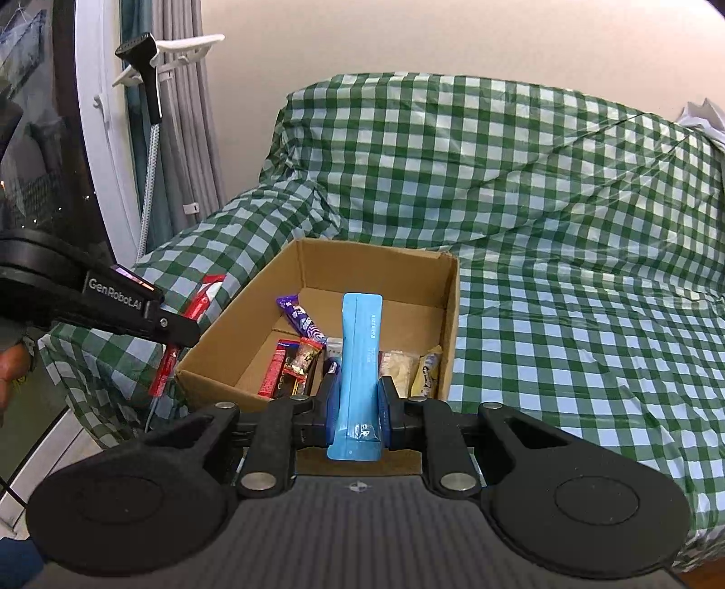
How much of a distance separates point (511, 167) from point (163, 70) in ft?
2.93

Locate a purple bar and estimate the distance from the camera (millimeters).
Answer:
(304, 320), 504 millimeters

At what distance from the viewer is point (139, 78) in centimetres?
61.6

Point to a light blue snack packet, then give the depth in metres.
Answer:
(360,358), 0.146 metres

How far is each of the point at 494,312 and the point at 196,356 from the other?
498mm

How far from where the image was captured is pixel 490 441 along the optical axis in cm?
7.6

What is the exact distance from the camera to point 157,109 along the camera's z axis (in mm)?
644

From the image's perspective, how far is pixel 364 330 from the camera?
157 mm

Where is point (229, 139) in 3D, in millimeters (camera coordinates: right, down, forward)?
(-443, -564, 1010)

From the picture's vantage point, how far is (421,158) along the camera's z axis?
0.71 meters

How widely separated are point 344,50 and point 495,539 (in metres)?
1.04

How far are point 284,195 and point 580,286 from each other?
692 mm

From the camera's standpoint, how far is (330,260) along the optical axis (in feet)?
1.93

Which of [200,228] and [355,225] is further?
[355,225]

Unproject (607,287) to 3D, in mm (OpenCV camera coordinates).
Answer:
(575, -36, 626)

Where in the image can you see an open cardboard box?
(448, 308)

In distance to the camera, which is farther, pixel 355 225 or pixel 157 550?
pixel 355 225

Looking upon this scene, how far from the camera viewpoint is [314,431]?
3.59 inches

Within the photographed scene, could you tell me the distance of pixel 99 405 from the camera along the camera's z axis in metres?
0.35
